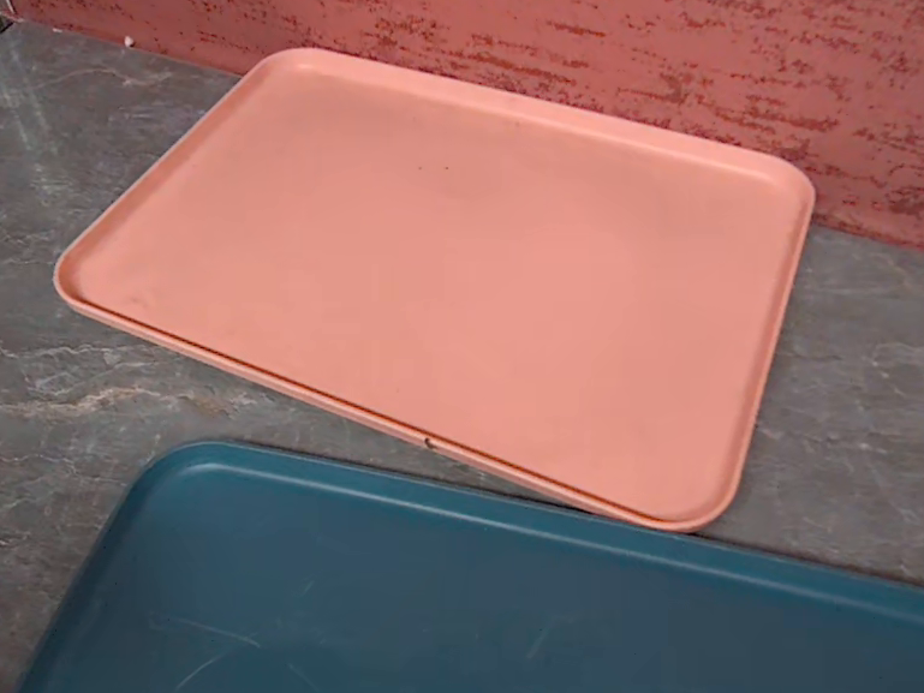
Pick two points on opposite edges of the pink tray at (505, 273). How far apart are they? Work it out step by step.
Physical size ≈ 38.4 cm
Opposite edges: (133, 185), (769, 357)
Size in pixels = √((769 − 133)² + (357 − 185)²) = 659 px
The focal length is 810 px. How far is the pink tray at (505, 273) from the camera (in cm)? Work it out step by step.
Distance = focal length × physical size ÷ size in pixels = 810 × 38.4 ÷ 659 = 47.2 cm
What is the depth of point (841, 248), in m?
0.461
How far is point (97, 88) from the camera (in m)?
0.592
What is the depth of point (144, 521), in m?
0.368
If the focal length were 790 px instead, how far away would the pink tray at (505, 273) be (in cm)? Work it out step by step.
Distance = focal length × physical size ÷ size in pixels = 790 × 38.4 ÷ 659 = 46.0 cm
